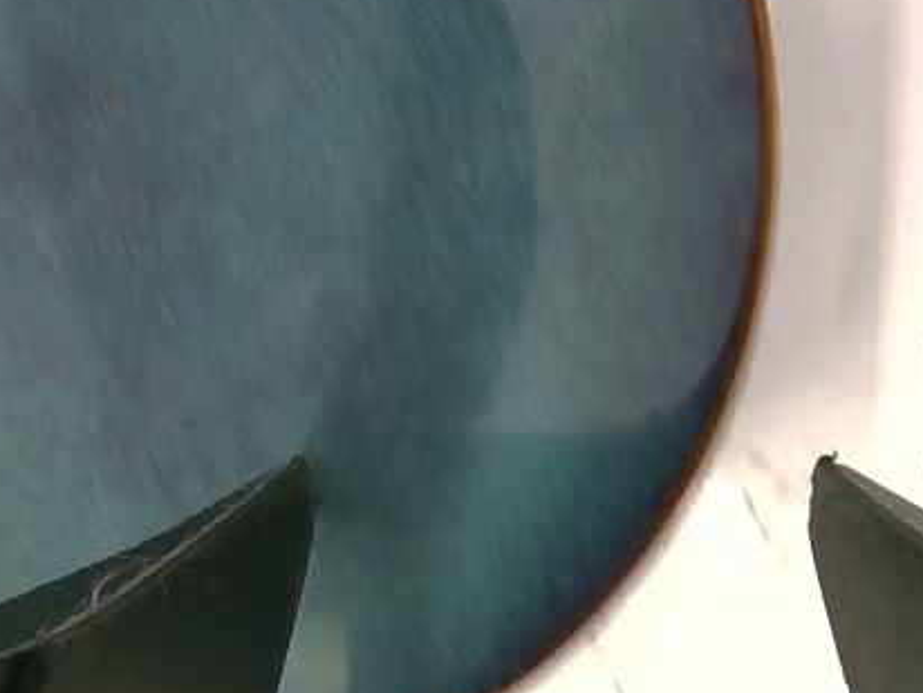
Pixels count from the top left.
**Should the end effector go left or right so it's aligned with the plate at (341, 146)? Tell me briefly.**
Left, that's it.

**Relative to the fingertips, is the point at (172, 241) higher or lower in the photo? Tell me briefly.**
In the photo, the point at (172, 241) appears higher than the fingertips.

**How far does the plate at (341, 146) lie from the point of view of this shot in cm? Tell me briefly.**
14.4 centimetres.

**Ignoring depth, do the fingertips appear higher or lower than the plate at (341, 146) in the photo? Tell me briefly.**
The fingertips are lower in the photo.

